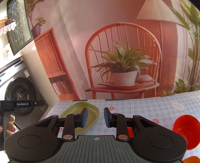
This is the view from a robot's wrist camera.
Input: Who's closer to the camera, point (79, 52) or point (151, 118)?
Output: Point (151, 118).
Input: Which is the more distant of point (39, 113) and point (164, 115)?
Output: Point (39, 113).
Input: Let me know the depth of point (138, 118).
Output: Approximately 8.1 centimeters.
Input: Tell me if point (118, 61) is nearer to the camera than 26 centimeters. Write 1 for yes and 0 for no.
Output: 0
